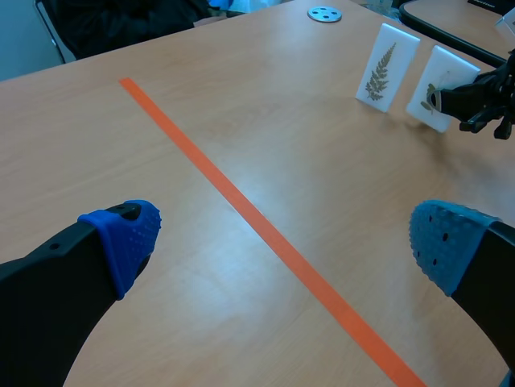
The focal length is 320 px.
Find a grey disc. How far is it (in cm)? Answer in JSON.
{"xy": [325, 14], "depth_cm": 68.9}
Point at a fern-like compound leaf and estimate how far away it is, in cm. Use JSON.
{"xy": [381, 74], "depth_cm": 46.0}
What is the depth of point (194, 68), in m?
0.531
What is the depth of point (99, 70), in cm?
51.2
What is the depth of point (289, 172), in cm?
40.0
